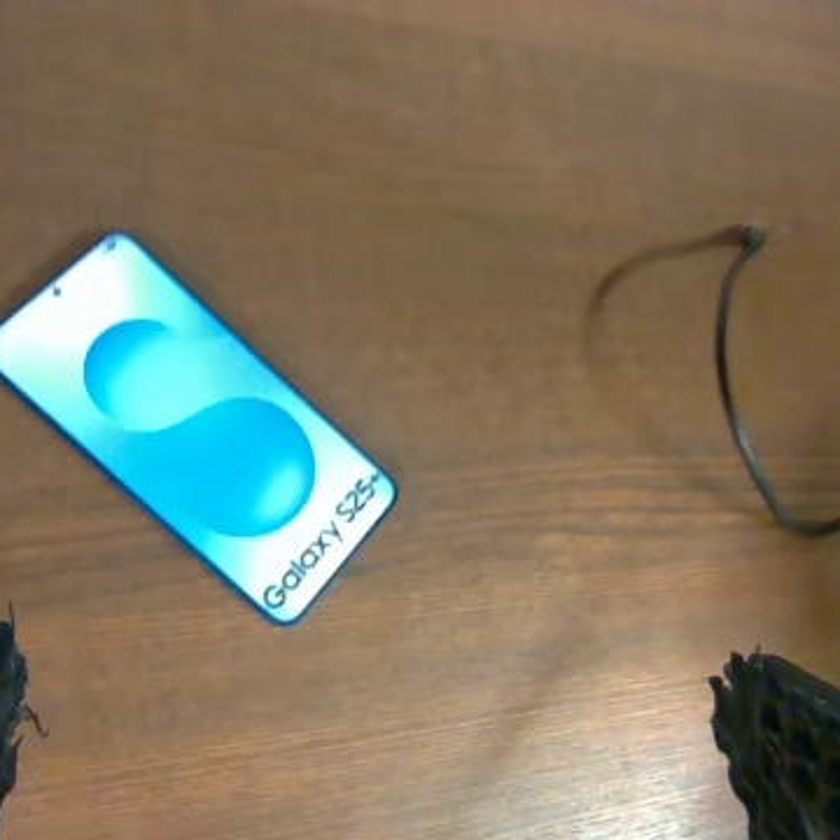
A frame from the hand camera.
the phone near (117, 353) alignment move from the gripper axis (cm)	left: 10 / down: 3
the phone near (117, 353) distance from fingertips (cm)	23
